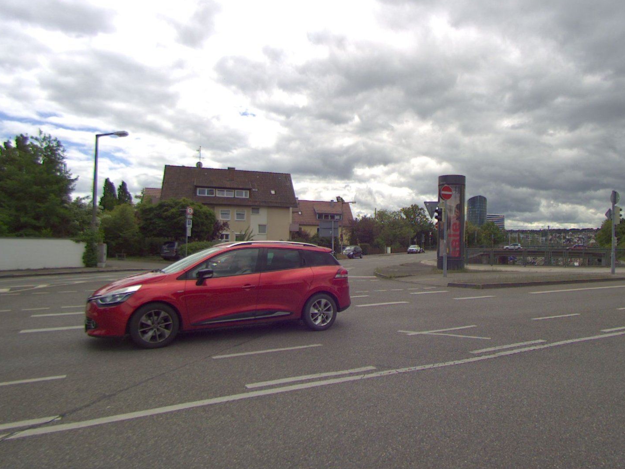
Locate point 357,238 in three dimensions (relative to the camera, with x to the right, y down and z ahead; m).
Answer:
(7.76, 0.61, 72.98)

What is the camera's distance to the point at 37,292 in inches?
506

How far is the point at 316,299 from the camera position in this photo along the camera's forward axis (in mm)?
7279

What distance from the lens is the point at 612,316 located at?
26.1ft

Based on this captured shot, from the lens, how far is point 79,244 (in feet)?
85.4

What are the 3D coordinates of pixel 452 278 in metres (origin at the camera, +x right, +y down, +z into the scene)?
(5.22, 1.57, 15.69)

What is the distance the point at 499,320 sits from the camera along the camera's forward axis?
25.3ft

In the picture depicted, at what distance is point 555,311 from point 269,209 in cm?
4847

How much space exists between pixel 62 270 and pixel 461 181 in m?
20.9

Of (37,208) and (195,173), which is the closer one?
(37,208)

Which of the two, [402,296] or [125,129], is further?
[125,129]

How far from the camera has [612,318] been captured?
779 cm

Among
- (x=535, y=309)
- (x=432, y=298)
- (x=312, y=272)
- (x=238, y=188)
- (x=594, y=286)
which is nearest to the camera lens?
(x=312, y=272)

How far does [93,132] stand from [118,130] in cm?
157

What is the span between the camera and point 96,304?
1032cm

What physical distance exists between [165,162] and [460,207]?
45.2 m

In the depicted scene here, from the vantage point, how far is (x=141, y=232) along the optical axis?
123 feet

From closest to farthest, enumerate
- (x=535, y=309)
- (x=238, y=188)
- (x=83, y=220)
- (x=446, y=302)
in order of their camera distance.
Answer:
(x=535, y=309) → (x=446, y=302) → (x=83, y=220) → (x=238, y=188)

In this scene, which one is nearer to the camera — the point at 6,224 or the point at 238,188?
the point at 6,224

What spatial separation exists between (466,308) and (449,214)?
13525 millimetres

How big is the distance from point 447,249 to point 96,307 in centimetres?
1684

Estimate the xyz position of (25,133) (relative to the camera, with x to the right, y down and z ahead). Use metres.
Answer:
(-18.79, -6.36, 30.27)

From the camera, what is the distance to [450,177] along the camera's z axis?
22.0 m
